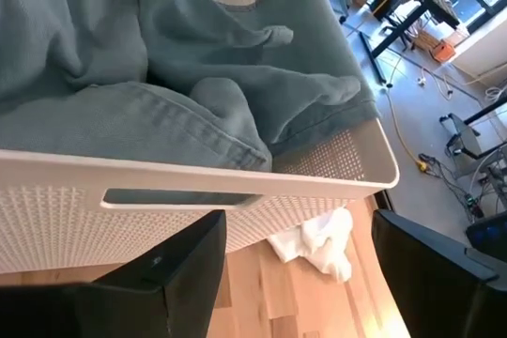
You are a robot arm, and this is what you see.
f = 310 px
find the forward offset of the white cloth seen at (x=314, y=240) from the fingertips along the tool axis approx. 24.7 centimetres
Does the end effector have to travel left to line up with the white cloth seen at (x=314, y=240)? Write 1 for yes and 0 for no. 0
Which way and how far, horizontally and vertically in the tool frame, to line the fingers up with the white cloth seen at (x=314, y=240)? right: 4.0 centimetres, down: 17.3 centimetres
